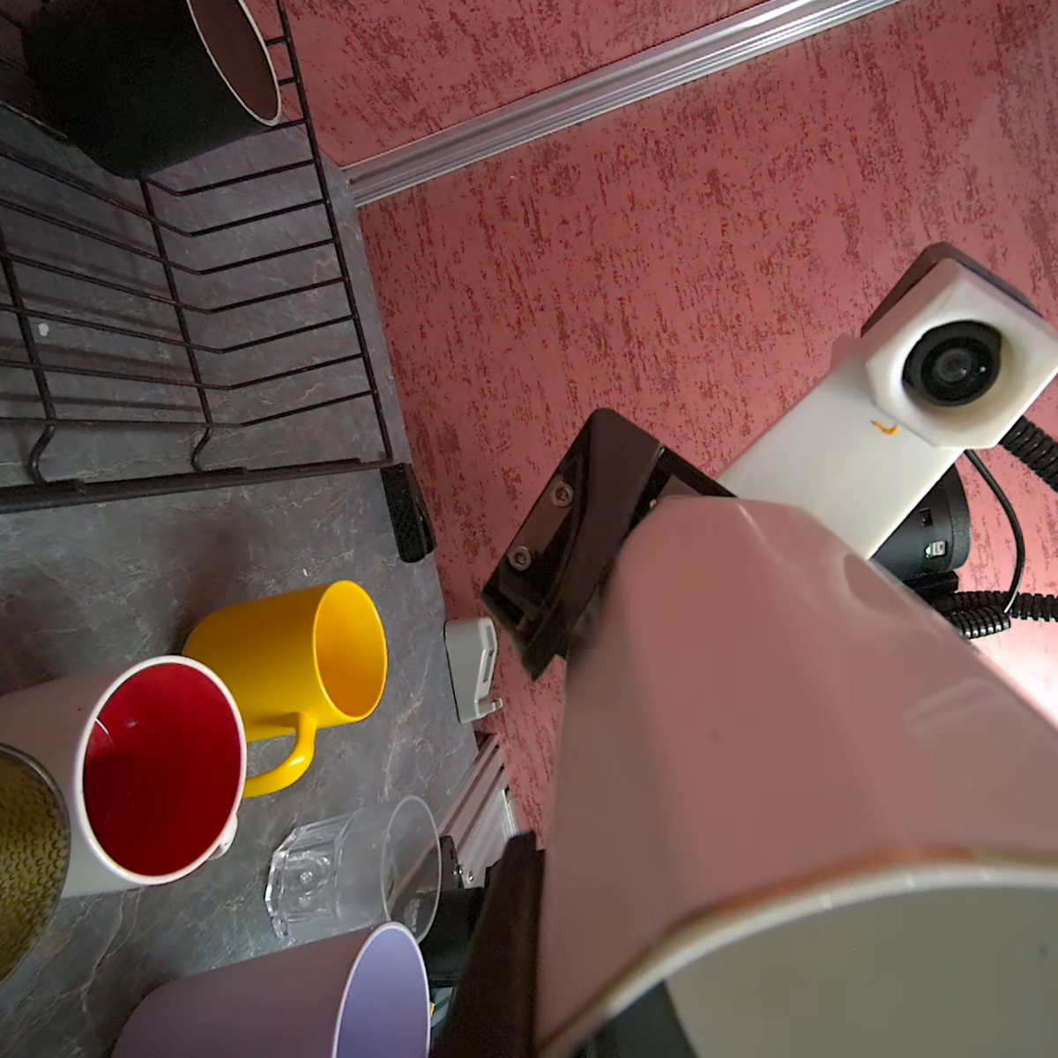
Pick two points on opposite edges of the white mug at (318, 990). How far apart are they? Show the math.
Actual size: about 13.4 cm
Edges: (156, 990), (428, 990)
Apparent size = 428 - 156 = 272 px
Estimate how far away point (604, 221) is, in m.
0.764
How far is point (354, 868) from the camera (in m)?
0.384
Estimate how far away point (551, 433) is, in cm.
79.8
